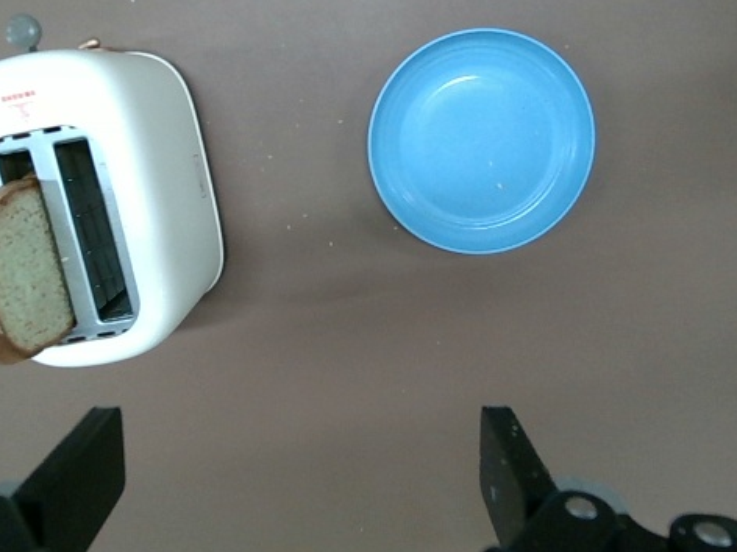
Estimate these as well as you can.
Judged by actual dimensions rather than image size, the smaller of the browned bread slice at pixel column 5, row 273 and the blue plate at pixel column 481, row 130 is the browned bread slice.
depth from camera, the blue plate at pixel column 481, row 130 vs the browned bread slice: farther
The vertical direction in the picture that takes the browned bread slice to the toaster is up.
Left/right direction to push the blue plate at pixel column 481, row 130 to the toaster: left.
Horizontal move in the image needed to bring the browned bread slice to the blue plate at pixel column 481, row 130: right.
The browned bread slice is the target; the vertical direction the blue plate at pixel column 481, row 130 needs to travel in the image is down.
